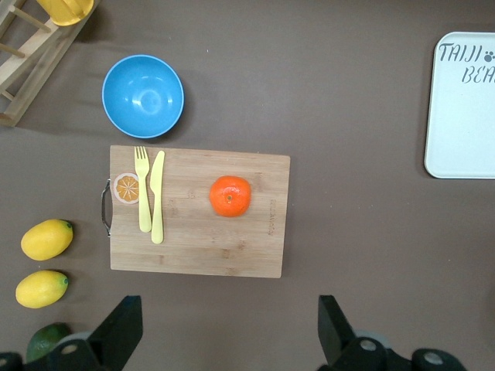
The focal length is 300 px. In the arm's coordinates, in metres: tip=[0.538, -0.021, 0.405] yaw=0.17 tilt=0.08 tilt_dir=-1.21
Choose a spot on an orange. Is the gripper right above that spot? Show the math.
Orange: at (230, 191)
Going straight down, the gripper lands at: (241, 192)
Offset right in the image ≈ -0.018 m
Offset up in the image ≈ 0.002 m
Image right, in the arm's axes = (cos(yaw), sin(yaw)) = (cos(0.17), sin(0.17)) = (0.986, 0.169)
Image up, in the arm's axes = (-sin(yaw), cos(yaw)) = (-0.169, 0.986)
Move = offset right × image right + offset up × image up = -0.018 × (0.986, 0.169) + 0.002 × (-0.169, 0.986) = (-0.018, -0.001) m
New position = tip + move = (0.538, -0.021) + (-0.018, -0.001) = (0.520, -0.022) m
Distance to move = √((-0.018)² + (-0.001)²) = 0.018 m
Lined up (within 0.02 m)? 0.018 < 0.02, so yes
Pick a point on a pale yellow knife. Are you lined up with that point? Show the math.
Pale yellow knife: at (157, 171)
Going straight down, the gripper lands at: (241, 192)
Offset right in the image ≈ -0.153 m
Offset up in the image ≈ 0.031 m
Image right, in the arm's axes = (cos(yaw), sin(yaw)) = (cos(0.17), sin(0.17)) = (0.986, 0.169)
Image up, in the arm's axes = (-sin(yaw), cos(yaw)) = (-0.169, 0.986)
Move = offset right × image right + offset up × image up = -0.153 × (0.986, 0.169) + 0.031 × (-0.169, 0.986) = (-0.156, 0.005) m
New position = tip + move = (0.538, -0.021) + (-0.156, 0.005) = (0.382, -0.016) m
Distance to move = √((-0.156)² + 0.005²) = 0.156 m
Lined up (within 0.02 m)? 0.156 ≥ 0.02, so no
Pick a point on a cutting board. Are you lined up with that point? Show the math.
Cutting board: at (205, 243)
Going straight down, the gripper lands at: (241, 192)
Offset right in the image ≈ -0.072 m
Offset up in the image ≈ -0.105 m
Image right, in the arm's axes = (cos(yaw), sin(yaw)) = (cos(0.17), sin(0.17)) = (0.986, 0.169)
Image up, in the arm's axes = (-sin(yaw), cos(yaw)) = (-0.169, 0.986)
Move = offset right × image right + offset up × image up = -0.072 × (0.986, 0.169) + (-0.105) × (-0.169, 0.986) = (-0.053, -0.116) m
New position = tip + move = (0.538, -0.021) + (-0.053, -0.116) = (0.485, -0.137) m
Distance to move = √((-0.053)² + (-0.116)²) = 0.128 m
Lined up (within 0.02 m)? 0.128 ≥ 0.02, so no
